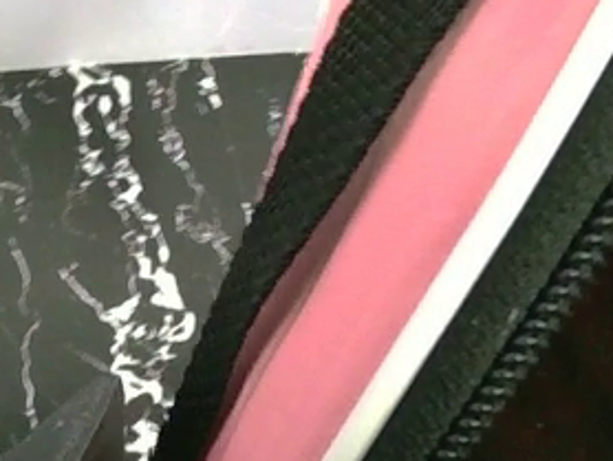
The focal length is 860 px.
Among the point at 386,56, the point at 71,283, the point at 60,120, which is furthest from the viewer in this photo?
the point at 60,120

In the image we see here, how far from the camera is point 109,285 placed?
53.9 cm

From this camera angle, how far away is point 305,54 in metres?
0.68

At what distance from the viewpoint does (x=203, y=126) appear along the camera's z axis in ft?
2.02

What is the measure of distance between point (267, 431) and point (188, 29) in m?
0.55

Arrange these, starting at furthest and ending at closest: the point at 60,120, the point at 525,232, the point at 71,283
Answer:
the point at 60,120, the point at 71,283, the point at 525,232

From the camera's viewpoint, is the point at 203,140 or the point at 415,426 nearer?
the point at 415,426

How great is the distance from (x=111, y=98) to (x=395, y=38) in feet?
1.75

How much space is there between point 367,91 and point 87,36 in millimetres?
523

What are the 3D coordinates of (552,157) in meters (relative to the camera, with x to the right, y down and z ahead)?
(0.020, -0.006, 0.074)

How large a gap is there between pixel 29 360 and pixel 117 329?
0.06 meters

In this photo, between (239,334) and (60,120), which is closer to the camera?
(239,334)

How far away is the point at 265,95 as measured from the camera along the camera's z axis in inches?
25.33

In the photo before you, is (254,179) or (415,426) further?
(254,179)

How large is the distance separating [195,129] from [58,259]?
0.14 meters

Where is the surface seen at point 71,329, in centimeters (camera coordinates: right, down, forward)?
(-14.5, 6.1, 51.8)

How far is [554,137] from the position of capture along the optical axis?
0.07 metres

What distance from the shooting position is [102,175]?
0.57 meters

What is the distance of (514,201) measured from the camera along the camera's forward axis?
0.07 meters

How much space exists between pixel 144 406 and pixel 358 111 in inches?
17.28

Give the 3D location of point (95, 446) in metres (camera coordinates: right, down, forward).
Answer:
(-0.028, 0.029, 0.110)

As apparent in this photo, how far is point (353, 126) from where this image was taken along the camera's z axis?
9.9cm

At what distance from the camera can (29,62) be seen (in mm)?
589
